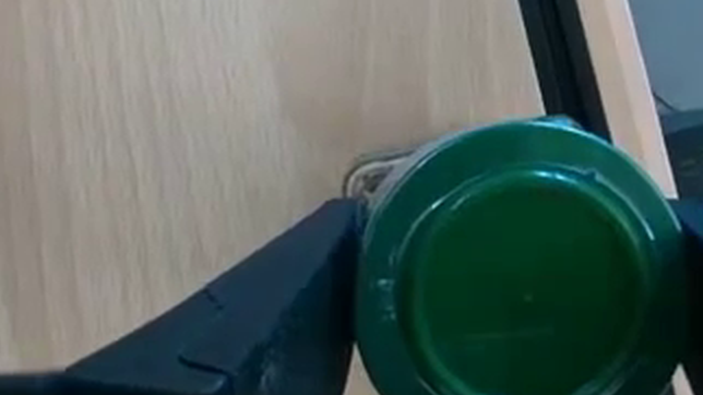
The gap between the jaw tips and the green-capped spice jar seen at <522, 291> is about 22 mm.
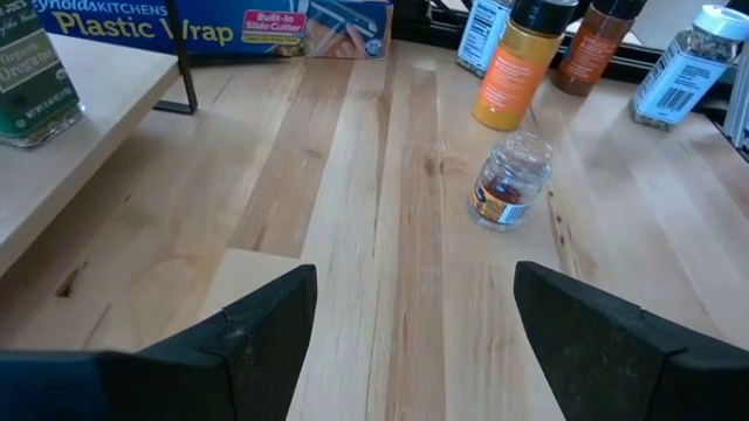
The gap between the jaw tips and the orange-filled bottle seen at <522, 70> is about 265 mm.
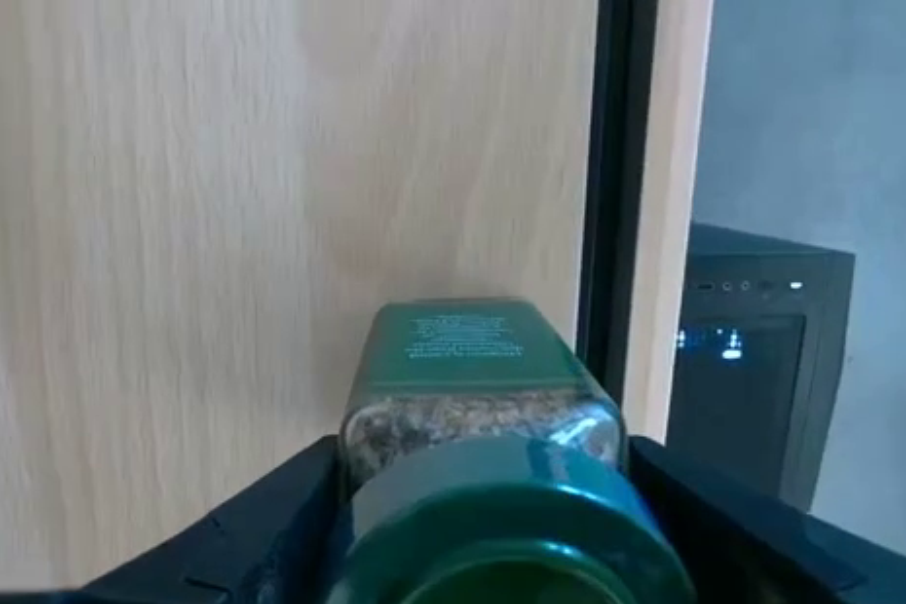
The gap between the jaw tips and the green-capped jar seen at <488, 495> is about 43 mm.
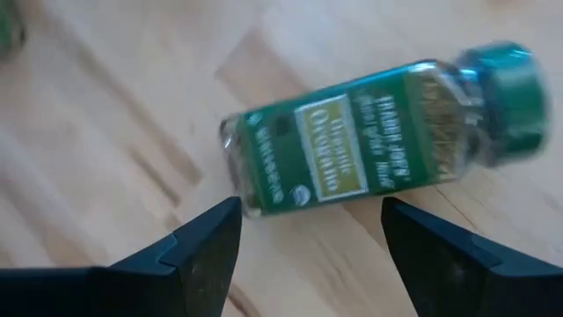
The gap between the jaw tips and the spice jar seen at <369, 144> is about 32 mm.
